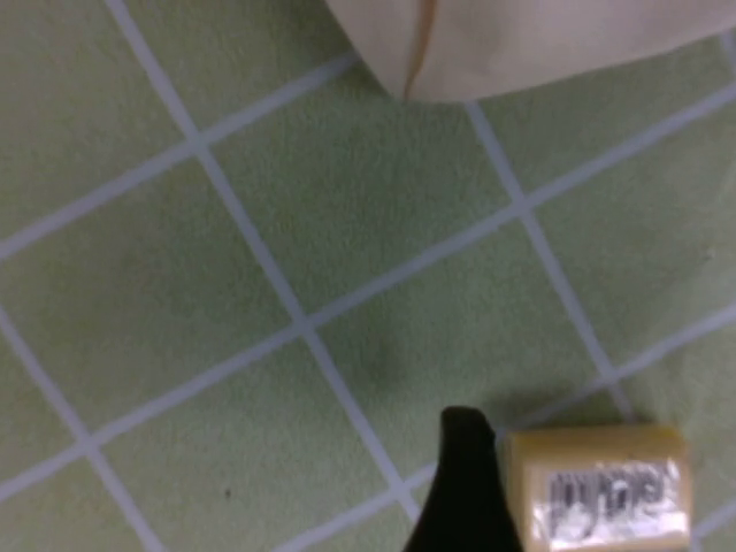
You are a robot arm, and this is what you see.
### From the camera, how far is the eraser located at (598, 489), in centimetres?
Approximately 13.9 cm.

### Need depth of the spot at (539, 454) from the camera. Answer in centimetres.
Around 13.8 cm.

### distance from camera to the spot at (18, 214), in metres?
Somewhere near 0.133 m.

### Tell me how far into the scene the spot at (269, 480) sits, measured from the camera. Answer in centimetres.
About 14.7 cm.

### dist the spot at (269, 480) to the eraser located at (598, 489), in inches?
2.6 in or so.

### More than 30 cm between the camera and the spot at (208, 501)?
No.

